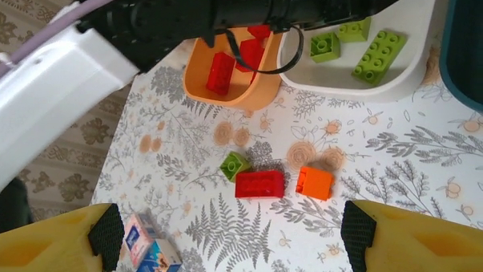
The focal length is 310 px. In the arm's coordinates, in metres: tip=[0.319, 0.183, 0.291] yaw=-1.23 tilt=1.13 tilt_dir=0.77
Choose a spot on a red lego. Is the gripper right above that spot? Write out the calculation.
Red lego: at (264, 184)
Spot straight below the gripper: (436, 253)
Gap right in the picture: about -0.163 m
Gap up in the picture: about 0.085 m
Picture right, in the arm's axes = (cos(yaw), sin(yaw)) = (cos(-1.23), sin(-1.23)) = (0.334, -0.942)
Picture up, in the arm's axes = (-sin(yaw), cos(yaw)) = (0.942, 0.334)
Move = gap right * picture right + gap up * picture up = -0.163 * (0.334, -0.942) + 0.085 * (0.942, 0.334) = (0.026, 0.182) m
Goal = tip + move = (0.319, 0.183) + (0.026, 0.182) = (0.345, 0.365) m
Distance to move = sqrt(0.026^2 + 0.182^2) = 0.184 m
Lined up (within 0.02 m)? 0.184 >= 0.02, so no
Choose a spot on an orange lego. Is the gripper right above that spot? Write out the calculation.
Orange lego: at (315, 184)
Spot straight below the gripper: (436, 253)
Gap right in the picture: about -0.093 m
Gap up in the picture: about 0.072 m
Picture right, in the arm's axes = (cos(yaw), sin(yaw)) = (cos(-1.23), sin(-1.23)) = (0.334, -0.942)
Picture up, in the arm's axes = (-sin(yaw), cos(yaw)) = (0.942, 0.334)
Move = gap right * picture right + gap up * picture up = -0.093 * (0.334, -0.942) + 0.072 * (0.942, 0.334) = (0.037, 0.112) m
Goal = tip + move = (0.319, 0.183) + (0.037, 0.112) = (0.356, 0.295) m
Distance to move = sqrt(0.037^2 + 0.112^2) = 0.118 m
Lined up (within 0.02 m)? 0.118 >= 0.02, so no
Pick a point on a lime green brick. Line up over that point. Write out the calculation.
Lime green brick: at (372, 69)
Spot straight below the gripper: (436, 253)
Gap right in the picture: about -0.005 m
Gap up in the picture: about 0.190 m
Picture right, in the arm's axes = (cos(yaw), sin(yaw)) = (cos(-1.23), sin(-1.23)) = (0.334, -0.942)
Picture up, in the arm's axes = (-sin(yaw), cos(yaw)) = (0.942, 0.334)
Move = gap right * picture right + gap up * picture up = -0.005 * (0.334, -0.942) + 0.190 * (0.942, 0.334) = (0.177, 0.068) m
Goal = tip + move = (0.319, 0.183) + (0.177, 0.068) = (0.496, 0.251) m
Distance to move = sqrt(0.177^2 + 0.068^2) = 0.190 m
Lined up before the move (within 0.02 m)? 0.190 >= 0.02, so no
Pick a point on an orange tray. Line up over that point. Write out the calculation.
Orange tray: at (245, 96)
Spot straight below the gripper: (436, 253)
Gap right in the picture: about -0.149 m
Gap up in the picture: about 0.188 m
Picture right, in the arm's axes = (cos(yaw), sin(yaw)) = (cos(-1.23), sin(-1.23)) = (0.334, -0.942)
Picture up, in the arm's axes = (-sin(yaw), cos(yaw)) = (0.942, 0.334)
Move = gap right * picture right + gap up * picture up = -0.149 * (0.334, -0.942) + 0.188 * (0.942, 0.334) = (0.127, 0.203) m
Goal = tip + move = (0.319, 0.183) + (0.127, 0.203) = (0.446, 0.386) m
Distance to move = sqrt(0.127^2 + 0.203^2) = 0.239 m
Lined up before the move (within 0.02 m)? 0.239 >= 0.02, so no
